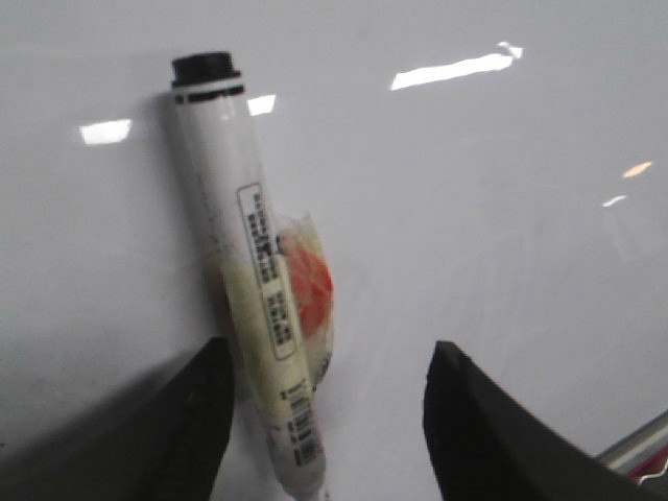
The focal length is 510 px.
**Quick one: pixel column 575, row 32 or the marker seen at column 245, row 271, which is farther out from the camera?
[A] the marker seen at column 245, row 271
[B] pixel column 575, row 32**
[B]

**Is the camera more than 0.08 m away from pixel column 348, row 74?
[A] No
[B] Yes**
[B]

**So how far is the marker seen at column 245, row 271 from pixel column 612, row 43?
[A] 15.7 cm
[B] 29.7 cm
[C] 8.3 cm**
[A]

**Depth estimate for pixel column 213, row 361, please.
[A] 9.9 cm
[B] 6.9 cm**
[A]

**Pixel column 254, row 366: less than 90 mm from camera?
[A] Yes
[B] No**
[B]

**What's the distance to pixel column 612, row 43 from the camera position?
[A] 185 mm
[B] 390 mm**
[A]

